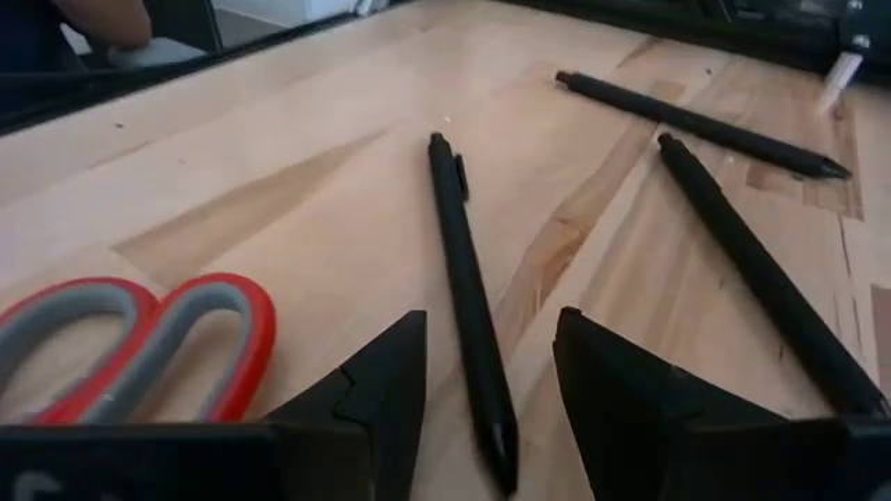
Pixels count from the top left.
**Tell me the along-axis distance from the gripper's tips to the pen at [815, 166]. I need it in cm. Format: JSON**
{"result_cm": 10.3}

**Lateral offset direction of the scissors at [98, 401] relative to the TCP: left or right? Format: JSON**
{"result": "left"}

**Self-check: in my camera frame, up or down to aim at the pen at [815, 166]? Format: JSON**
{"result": "up"}

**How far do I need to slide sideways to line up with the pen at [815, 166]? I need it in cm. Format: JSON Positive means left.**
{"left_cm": -14.9}

